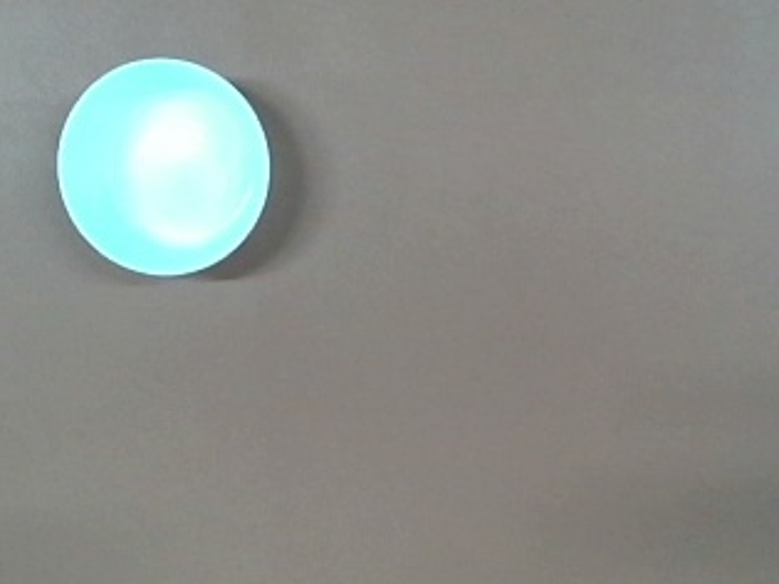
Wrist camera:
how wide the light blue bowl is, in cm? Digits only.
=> 11.8
